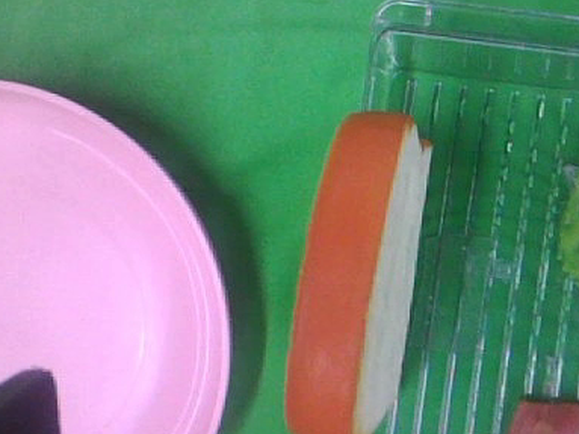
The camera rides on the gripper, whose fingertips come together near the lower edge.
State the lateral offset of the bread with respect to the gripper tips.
0.5cm right
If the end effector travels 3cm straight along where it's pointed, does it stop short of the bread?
Yep
